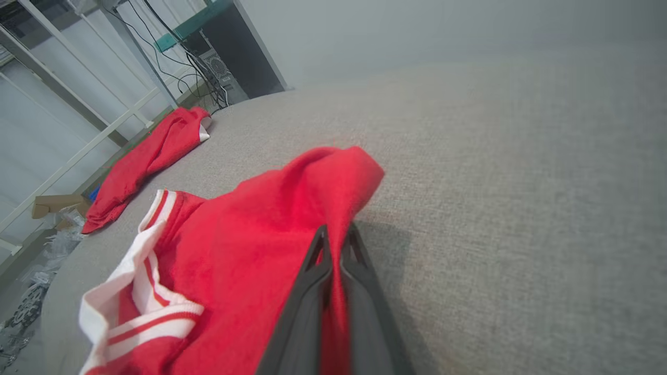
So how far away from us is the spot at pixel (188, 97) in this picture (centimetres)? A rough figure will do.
174 centimetres from the camera.

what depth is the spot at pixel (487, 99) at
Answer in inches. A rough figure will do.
Approximately 7 inches.

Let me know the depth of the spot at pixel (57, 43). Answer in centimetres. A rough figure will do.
Looks like 128 centimetres.

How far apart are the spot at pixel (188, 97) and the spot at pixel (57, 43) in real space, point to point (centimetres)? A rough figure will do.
Roughly 68 centimetres.

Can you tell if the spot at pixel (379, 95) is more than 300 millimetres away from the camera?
Nope.

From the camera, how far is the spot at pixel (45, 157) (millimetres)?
Its depth is about 1383 millimetres.

